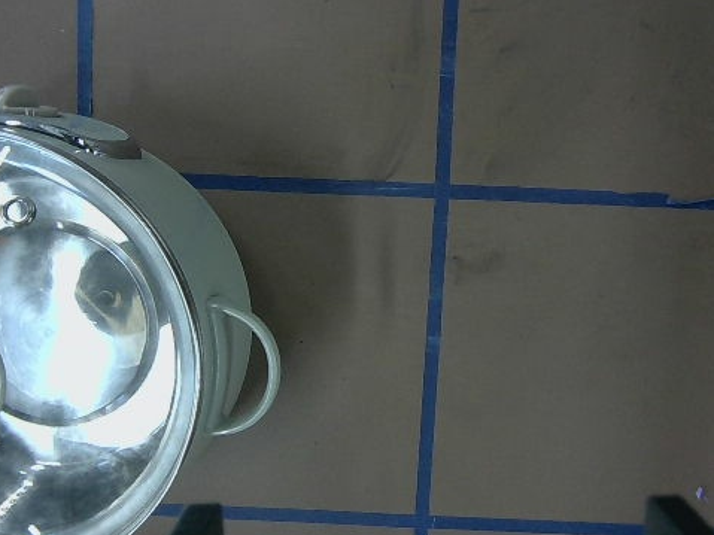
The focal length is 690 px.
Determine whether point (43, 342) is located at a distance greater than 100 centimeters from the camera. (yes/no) No.
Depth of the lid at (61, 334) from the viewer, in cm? Maybe 43.1 centimeters.
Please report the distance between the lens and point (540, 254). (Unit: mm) Roughly 465 millimeters from the viewpoint.
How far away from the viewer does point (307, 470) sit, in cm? The camera is 49.6 centimeters from point (307, 470).
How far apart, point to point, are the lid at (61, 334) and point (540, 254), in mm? The distance is about 312 millimeters.
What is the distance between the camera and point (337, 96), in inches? Roughly 18.0 inches.
